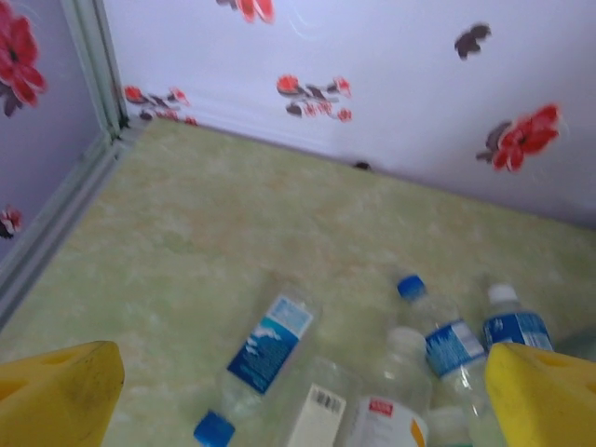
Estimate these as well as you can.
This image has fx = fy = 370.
Report x, y, z in inches for the barcode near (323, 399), relative to the camera, with axes x right, y down, z forward.

[0.9, 6.0, 12.4]

